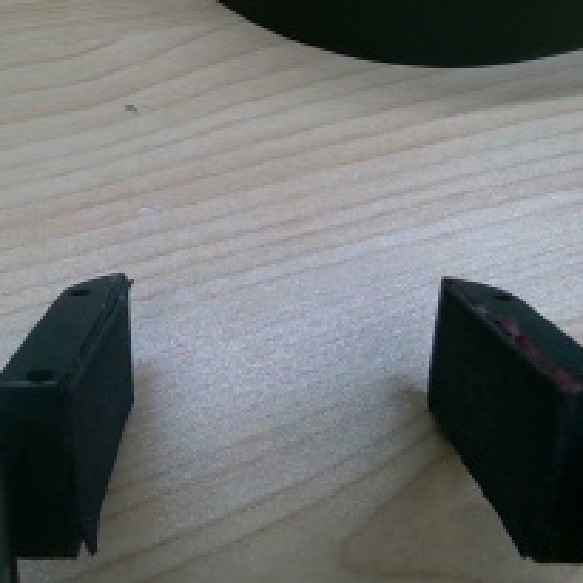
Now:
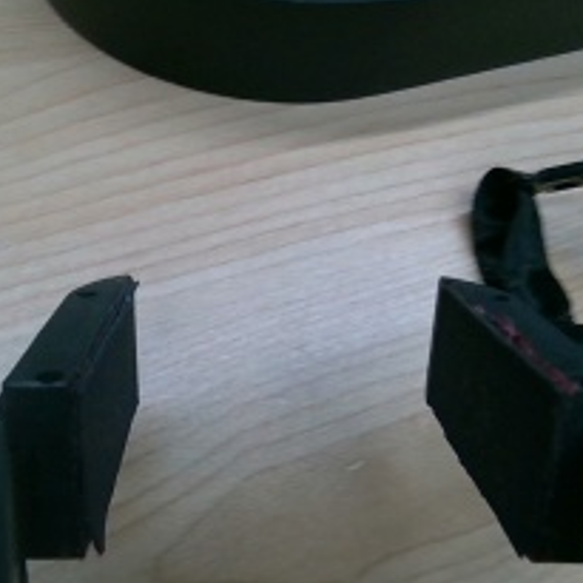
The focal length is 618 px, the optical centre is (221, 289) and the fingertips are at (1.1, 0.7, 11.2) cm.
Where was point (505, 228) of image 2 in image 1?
out of view
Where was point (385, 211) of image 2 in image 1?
[559, 180]
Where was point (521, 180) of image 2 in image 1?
out of view
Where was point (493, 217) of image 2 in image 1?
out of view
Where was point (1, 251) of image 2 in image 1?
[153, 216]
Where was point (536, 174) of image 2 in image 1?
out of view
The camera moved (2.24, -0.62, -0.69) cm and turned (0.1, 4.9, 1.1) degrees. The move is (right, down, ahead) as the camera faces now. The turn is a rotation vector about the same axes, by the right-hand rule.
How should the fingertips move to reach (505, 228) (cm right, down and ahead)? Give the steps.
Match in image 1: out of view, so can't triangulate
Depth by eye ≈ 13.8 cm
Right of the camera = (x − centre x) × depth / focal length = (505 − 221) × 13.8 / 618 = 6.3 cm
Down from the camera = (y − centre y) × depth / focal length = (228 − 289) × 13.8 / 618 = -1.4 cm
Offset = (right, down, depth) − fingertips = (6.3, -1.4, 13.8) − (1.1, 0.7, 11.2) = (5.2, -2.1, 2.6) cm
Would the fingertips close on that exact spot? no
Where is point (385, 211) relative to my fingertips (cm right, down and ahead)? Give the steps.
Match in image 1: (559, 180)
Lens distortion: small
Without the rotation = (559, 180) rotated by (-0.1, -4.9, -1.1) degrees = (491, 180)
Parallax in x = 491 − 385 = 106 px
Pixels from centre = 491 − 221 = 270 px
Depth = (focal length × move right − pixels from centre × move ahead) / parallax = (618 × 2.24 − 270 × (-0.69)) / 106 = (1384.32 − (-186.3)) / 106 = 1570.62 / 106 = 14.8 cm
Right of the camera = (x − centre x) × depth / focal length = (385 − 221) × 14.8 / 618 = 3.9 cm
Down from the camera = (y − centre y) × depth / focal length = (211 − 289) × 14.8 / 618 = -1.9 cm
Offset = (right, down, depth) − fingertips = (3.9, -1.9, 14.8) − (1.1, 0.7, 11.2) = (2.8, -2.6, 3.6) cm
Would the fingertips close on that exact spot? no
